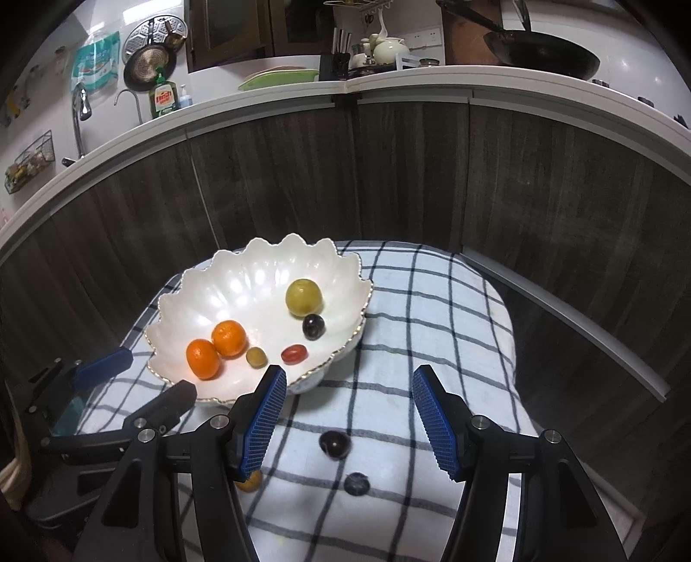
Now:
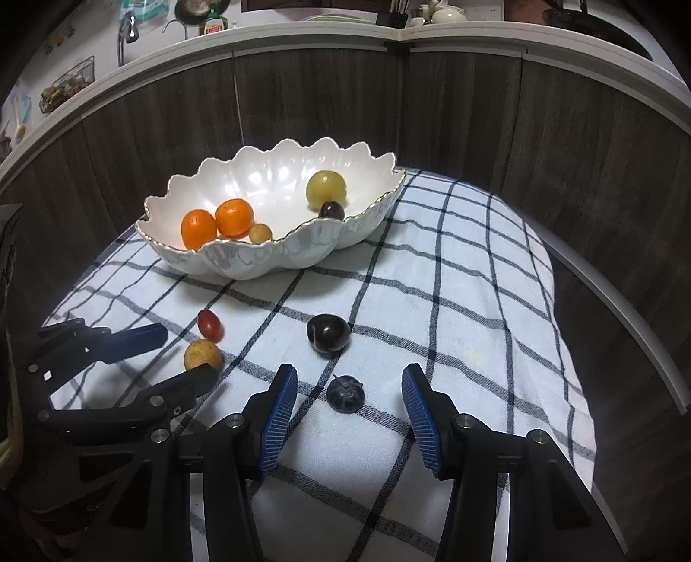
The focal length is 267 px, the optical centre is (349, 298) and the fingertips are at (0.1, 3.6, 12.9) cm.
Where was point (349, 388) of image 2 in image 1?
[358, 482]
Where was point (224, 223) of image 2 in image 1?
[223, 347]
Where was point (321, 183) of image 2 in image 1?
[299, 294]
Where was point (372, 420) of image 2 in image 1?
[378, 497]
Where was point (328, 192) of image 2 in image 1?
[306, 303]
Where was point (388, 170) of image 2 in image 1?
[355, 273]
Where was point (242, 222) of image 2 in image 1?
[238, 344]
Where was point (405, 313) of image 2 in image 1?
[388, 413]
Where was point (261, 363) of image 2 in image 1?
[290, 470]
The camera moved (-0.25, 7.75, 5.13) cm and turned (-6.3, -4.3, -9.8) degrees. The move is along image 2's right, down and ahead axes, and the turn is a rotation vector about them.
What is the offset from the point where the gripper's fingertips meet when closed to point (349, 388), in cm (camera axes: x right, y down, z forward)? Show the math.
Same point in image 1: (358, 482)
Lens distortion: too large to triangulate
Depth ≈ 13.9 cm
Right of the camera ≈ 0.0 cm
Down from the camera ≈ 4.9 cm
From the fingertips = (right, down, depth) − fingertips = (0.0, 4.9, 13.9) − (0.1, 3.6, 12.9) = (-0.1, 1.3, 1.0) cm
If I closed now, would that point be between the fingertips? maybe
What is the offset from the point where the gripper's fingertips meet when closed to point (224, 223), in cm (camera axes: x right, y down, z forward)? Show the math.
Same point in image 1: (223, 347)
Lens distortion: too large to triangulate
Depth ≈ 24.2 cm
Right of the camera ≈ -12.7 cm
Down from the camera ≈ -7.5 cm
From the fingertips = (right, down, depth) − fingertips = (-12.7, -7.5, 24.2) − (0.1, 3.6, 12.9) = (-12.8, -11.1, 11.3) cm
If I closed now, would that point be between the fingertips? no
